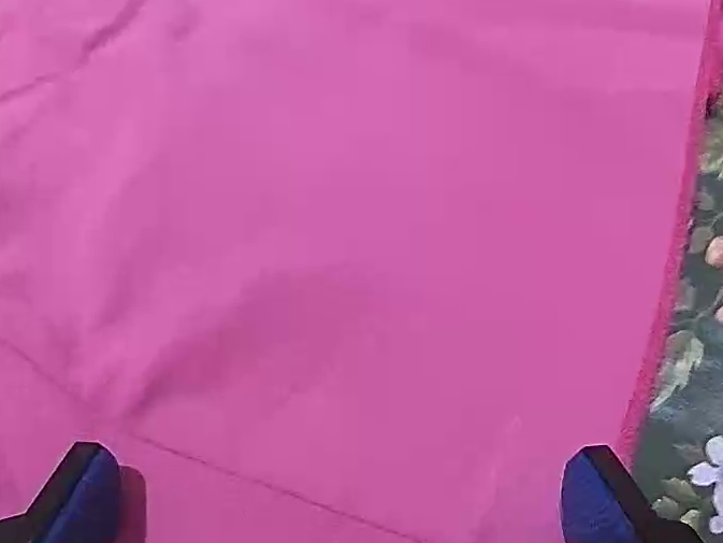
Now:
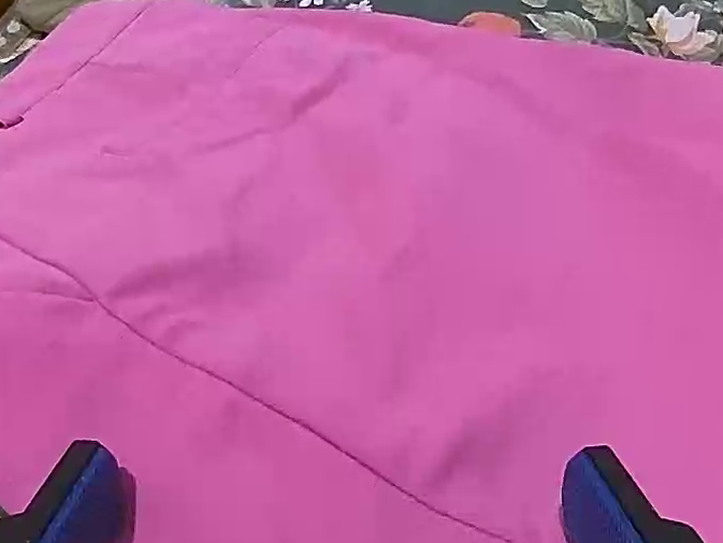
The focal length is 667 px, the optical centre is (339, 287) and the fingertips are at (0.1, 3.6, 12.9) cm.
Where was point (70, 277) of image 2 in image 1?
out of view
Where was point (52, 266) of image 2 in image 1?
out of view
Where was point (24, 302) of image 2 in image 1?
out of view
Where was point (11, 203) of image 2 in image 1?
out of view
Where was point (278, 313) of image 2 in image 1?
[31, 243]
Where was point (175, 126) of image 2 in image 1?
out of view
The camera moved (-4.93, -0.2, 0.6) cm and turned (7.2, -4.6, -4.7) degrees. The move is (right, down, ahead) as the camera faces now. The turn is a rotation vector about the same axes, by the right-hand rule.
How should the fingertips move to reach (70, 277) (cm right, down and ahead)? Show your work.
Match in image 1: out of view, so can't triangulate
Depth ≈ 14.4 cm
Right of the camera ≈ -6.2 cm
Down from the camera ≈ -0.2 cm
From the fingertips = (right, down, depth) - fingertips = (-6.2, -0.2, 14.4) - (0.1, 3.6, 12.9) = (-6.3, -3.8, 1.5) cm
Would closing now pinch that exact spot? no
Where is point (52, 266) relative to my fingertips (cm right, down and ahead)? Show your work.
Match in image 1: out of view, so can't triangulate
Depth ≈ 14.6 cm
Right of the camera ≈ -6.7 cm
Down from the camera ≈ -0.5 cm
From the fingertips = (right, down, depth) - fingertips = (-6.7, -0.5, 14.6) - (0.1, 3.6, 12.9) = (-6.8, -4.1, 1.7) cm
Would closing now pinch that exact spot? no
